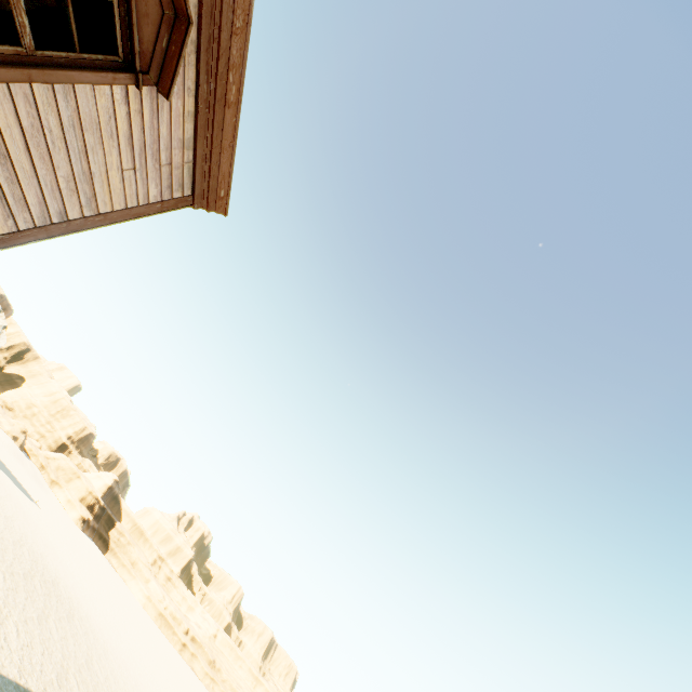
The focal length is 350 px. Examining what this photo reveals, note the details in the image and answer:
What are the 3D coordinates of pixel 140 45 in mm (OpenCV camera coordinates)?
(-1984, -2889, 3332)

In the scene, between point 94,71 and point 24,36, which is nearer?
point 24,36

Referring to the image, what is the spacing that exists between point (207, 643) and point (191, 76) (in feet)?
351

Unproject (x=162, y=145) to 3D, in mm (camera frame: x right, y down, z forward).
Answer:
(-2222, -2432, 4195)

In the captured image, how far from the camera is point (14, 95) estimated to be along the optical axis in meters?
2.94

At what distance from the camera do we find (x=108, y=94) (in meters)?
3.43

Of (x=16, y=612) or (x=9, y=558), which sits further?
(x=9, y=558)

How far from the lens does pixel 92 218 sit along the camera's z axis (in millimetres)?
4156

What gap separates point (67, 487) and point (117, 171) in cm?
8383

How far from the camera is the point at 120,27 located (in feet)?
10.5

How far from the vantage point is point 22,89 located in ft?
9.66

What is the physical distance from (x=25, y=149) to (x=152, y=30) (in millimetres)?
1657

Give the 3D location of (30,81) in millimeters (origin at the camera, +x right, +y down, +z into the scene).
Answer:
(-2667, -2237, 2928)

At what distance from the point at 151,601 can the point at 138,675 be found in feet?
203

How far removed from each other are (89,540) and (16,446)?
72.8 ft

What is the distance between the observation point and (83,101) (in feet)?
10.9

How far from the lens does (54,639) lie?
48.2ft

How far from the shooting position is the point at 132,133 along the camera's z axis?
3.85 m

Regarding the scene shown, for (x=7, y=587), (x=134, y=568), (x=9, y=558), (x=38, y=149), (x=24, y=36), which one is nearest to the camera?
(x=24, y=36)

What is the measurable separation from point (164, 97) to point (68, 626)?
25156 millimetres

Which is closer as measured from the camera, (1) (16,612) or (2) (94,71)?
(2) (94,71)

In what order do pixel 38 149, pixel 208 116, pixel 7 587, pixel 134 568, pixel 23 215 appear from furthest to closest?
pixel 134 568 → pixel 7 587 → pixel 208 116 → pixel 23 215 → pixel 38 149

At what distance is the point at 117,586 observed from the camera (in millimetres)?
53750
